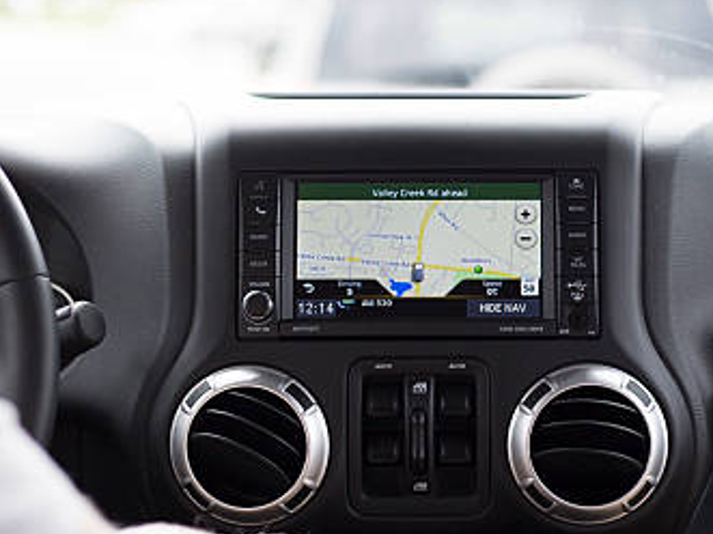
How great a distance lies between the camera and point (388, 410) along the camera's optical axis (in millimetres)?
2114

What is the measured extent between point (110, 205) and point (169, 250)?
0.11m

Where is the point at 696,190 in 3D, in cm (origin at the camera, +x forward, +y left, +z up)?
(214, -48, 11)

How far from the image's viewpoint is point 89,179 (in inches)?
86.4

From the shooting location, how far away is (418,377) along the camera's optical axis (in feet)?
6.93

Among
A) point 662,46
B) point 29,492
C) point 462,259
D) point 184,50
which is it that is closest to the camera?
point 29,492

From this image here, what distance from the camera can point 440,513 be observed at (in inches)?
83.6

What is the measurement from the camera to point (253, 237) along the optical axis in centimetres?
213

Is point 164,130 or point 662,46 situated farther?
point 662,46

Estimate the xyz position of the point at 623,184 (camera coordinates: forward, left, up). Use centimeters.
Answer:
(212, -37, 12)

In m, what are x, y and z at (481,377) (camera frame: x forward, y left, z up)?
(2.11, -0.17, -0.15)

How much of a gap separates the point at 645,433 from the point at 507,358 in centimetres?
22

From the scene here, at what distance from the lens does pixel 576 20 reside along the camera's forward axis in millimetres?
3849

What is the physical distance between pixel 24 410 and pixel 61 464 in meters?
0.48

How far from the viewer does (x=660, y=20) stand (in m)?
3.91

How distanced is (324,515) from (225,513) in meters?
0.14

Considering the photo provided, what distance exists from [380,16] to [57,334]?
96.2 inches

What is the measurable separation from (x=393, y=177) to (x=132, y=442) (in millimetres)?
528

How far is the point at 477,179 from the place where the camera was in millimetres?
2105

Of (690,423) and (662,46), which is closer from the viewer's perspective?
(690,423)

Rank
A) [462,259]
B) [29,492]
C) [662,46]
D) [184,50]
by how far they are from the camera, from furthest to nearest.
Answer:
[184,50] → [662,46] → [462,259] → [29,492]

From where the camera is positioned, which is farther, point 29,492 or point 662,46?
point 662,46

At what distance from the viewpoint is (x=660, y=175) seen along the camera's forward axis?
2141 mm
